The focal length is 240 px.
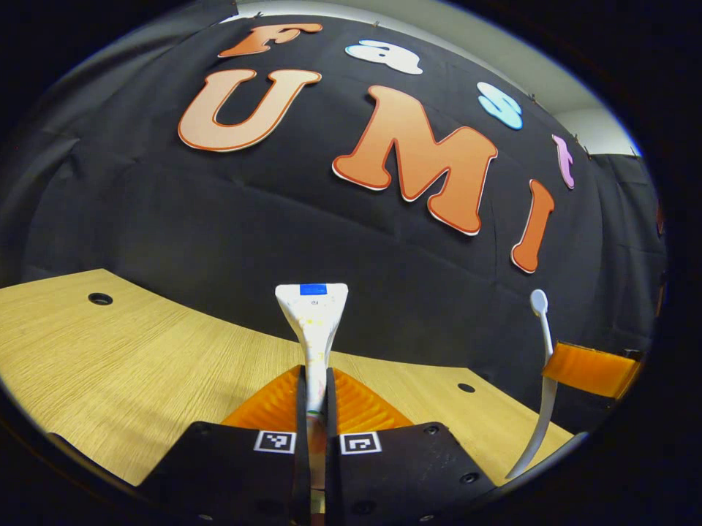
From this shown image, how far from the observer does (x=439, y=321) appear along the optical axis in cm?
60.2

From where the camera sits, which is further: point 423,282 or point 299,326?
point 423,282

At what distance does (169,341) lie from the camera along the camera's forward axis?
0.30 m

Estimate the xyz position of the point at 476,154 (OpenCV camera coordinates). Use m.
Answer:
(0.375, -0.346, 0.533)

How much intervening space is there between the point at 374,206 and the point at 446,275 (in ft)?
0.91

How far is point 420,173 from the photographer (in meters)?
0.51

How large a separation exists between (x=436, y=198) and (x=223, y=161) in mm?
511

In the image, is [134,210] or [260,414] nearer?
[260,414]

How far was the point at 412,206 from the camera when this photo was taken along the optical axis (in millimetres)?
527

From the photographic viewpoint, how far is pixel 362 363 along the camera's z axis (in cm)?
53.8

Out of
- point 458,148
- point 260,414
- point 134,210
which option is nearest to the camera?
point 260,414

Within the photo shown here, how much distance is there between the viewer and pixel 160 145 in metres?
0.37

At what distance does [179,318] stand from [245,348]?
0.561ft

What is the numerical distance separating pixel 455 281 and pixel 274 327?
1.590 feet

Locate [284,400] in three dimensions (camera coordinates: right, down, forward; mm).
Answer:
(-29, 75, 91)

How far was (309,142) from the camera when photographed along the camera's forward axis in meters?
0.45

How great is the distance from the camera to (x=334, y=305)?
141 millimetres
